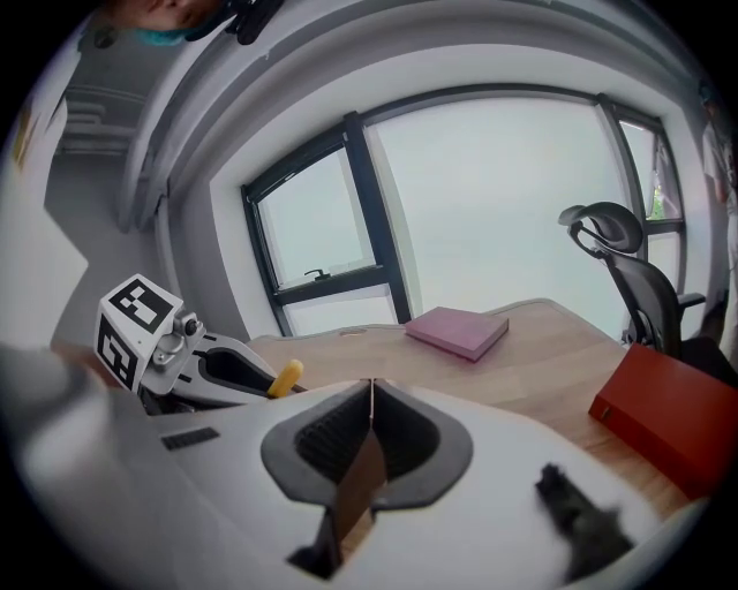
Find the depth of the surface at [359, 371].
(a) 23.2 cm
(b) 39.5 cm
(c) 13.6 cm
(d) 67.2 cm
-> b
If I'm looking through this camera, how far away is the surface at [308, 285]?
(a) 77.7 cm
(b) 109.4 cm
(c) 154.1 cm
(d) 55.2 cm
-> b
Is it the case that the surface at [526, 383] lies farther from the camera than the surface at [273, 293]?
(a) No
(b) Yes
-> a
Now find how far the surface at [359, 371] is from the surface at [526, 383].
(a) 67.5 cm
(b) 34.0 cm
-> b
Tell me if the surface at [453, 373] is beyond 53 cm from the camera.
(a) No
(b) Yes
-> a
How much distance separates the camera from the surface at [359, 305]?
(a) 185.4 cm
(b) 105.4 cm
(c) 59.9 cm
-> b
